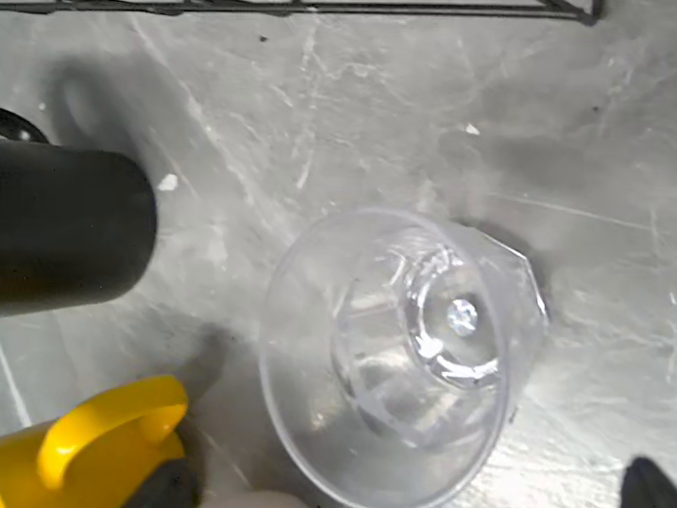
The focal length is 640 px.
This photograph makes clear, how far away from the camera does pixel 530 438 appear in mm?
264

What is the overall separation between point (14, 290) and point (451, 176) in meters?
0.202

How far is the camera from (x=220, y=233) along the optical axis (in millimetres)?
342

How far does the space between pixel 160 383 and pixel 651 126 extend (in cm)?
23.5

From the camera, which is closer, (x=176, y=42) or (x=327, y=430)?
(x=327, y=430)

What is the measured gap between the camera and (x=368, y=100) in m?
0.294

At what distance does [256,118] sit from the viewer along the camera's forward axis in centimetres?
32.7

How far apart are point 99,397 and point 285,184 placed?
11.7cm

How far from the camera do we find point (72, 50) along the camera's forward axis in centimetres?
39.8

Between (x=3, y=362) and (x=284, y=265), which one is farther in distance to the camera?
(x=3, y=362)

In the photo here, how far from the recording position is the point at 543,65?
25.0cm

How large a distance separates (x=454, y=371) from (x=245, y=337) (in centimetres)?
11.2

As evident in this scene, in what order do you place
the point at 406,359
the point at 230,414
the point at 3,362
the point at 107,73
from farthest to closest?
1. the point at 3,362
2. the point at 107,73
3. the point at 230,414
4. the point at 406,359

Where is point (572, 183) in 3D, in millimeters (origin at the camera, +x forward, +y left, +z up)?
(248, -95, 27)

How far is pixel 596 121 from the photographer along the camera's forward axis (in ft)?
0.792

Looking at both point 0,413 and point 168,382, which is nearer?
point 168,382

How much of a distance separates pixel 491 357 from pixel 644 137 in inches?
4.04

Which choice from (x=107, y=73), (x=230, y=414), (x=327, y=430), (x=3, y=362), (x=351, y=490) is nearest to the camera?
(x=351, y=490)

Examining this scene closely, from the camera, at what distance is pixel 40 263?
310 millimetres

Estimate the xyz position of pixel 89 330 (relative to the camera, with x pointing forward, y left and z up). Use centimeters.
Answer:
(39.3, 14.0, -3.7)

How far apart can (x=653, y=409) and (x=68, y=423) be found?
224 mm

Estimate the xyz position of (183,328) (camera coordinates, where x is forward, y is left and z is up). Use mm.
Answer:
(356, 79, -33)

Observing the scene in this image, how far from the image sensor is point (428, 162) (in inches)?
11.02
